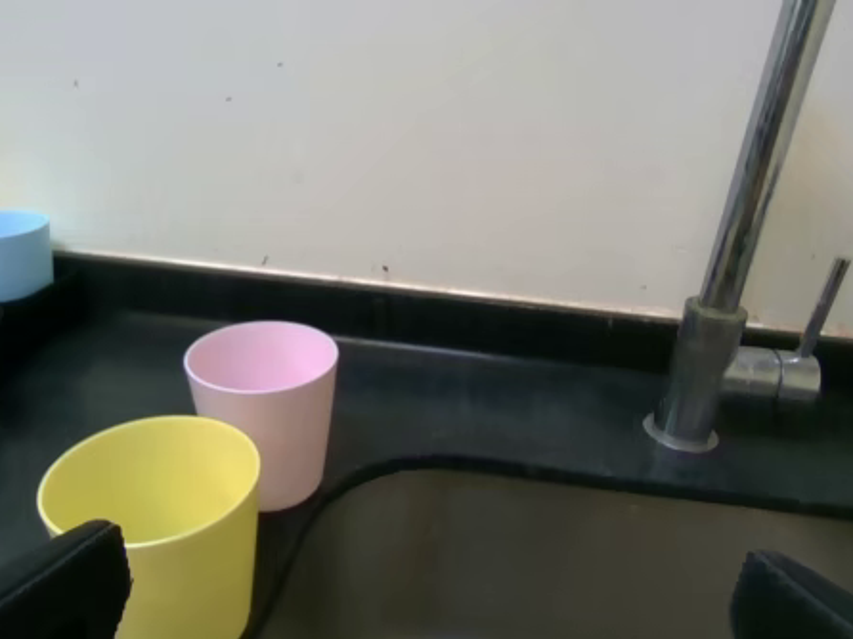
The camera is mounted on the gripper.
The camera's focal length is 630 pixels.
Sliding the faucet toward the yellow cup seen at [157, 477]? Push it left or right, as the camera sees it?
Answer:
left
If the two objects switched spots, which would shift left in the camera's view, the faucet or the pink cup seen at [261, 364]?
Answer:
the faucet
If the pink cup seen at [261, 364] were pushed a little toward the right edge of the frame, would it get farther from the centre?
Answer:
no
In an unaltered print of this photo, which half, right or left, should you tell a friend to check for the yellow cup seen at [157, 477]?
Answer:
left
